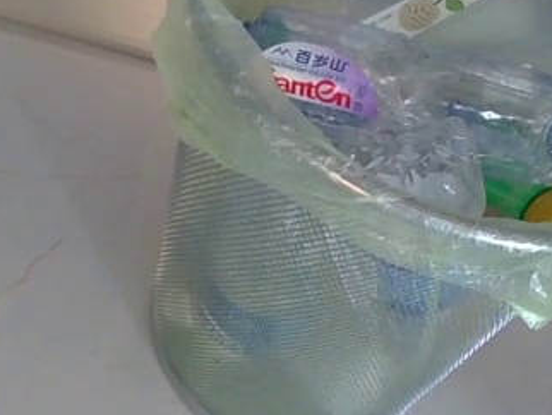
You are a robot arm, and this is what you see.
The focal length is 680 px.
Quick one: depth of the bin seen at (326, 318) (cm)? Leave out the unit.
32.4
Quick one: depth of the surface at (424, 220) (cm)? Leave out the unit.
24.4
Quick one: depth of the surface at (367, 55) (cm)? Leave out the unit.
31.2
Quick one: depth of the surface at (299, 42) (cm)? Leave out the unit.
30.7
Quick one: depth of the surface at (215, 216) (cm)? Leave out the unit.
34.2
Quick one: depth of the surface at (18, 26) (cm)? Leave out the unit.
67.8
